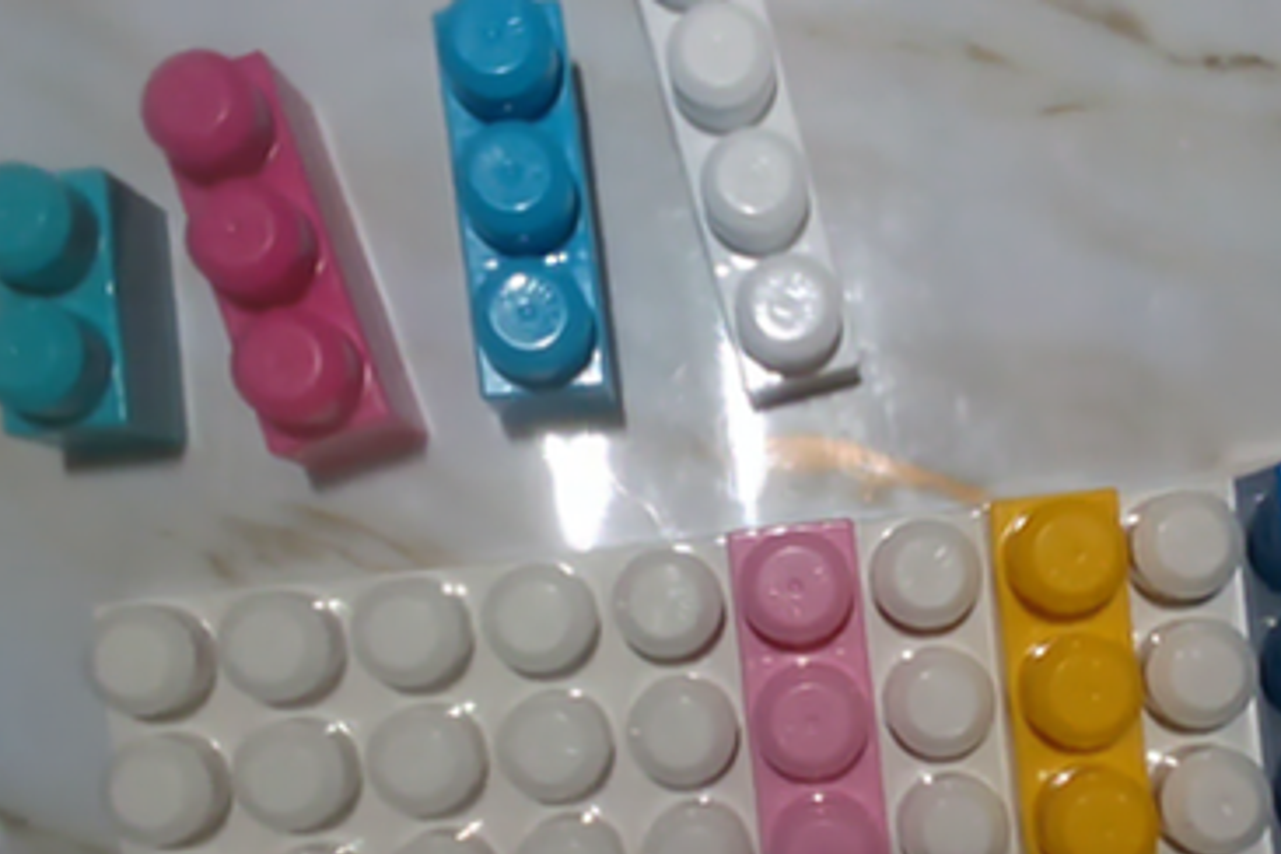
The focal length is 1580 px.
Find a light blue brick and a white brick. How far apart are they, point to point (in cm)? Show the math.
Light blue brick: pixel (516, 194), depth ≈ 36.6 cm
White brick: pixel (750, 176), depth ≈ 38.6 cm
Offset across the image ≈ 5.5 cm
Depth offset = 38.6 − 36.6 = 2.0 cm
Distance = √(offset across the image² + depth offset²) = √(5.5² + 2.0²) = 5.9 cm
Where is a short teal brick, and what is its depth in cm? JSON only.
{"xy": [57, 299], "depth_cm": 38.4}
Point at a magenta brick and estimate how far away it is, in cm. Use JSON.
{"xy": [271, 243], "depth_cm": 36.6}
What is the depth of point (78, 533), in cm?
42.2
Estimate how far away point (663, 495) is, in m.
0.423
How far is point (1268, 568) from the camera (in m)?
0.380
